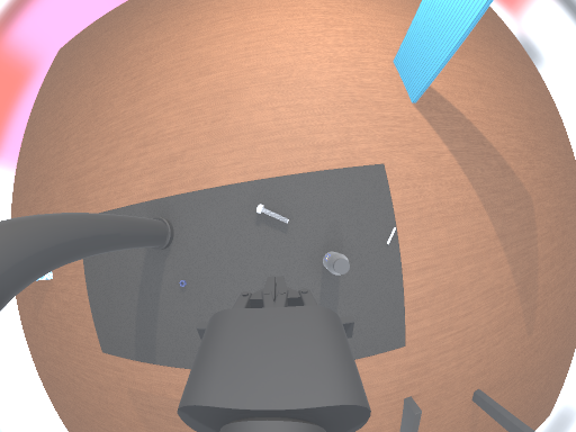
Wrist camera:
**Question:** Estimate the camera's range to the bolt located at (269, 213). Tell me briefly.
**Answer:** Depth: 52.9 centimetres.

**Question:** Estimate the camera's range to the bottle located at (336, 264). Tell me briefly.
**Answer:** Depth: 40.1 centimetres.

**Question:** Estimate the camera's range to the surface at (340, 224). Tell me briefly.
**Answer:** Depth: 53.3 centimetres.

